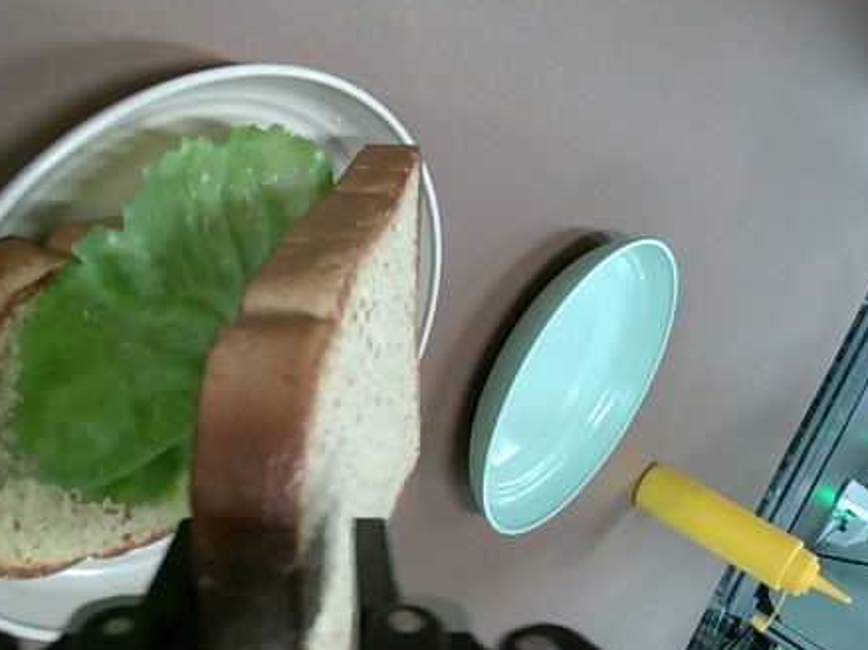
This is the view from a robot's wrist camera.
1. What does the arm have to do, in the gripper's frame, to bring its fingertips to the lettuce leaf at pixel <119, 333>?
43 mm to the left, then 44 mm up, then 33 mm forward.
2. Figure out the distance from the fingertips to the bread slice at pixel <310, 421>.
~62 mm.
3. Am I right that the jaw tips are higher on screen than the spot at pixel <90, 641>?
Yes.
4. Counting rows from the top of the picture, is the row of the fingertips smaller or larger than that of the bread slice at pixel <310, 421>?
Larger.
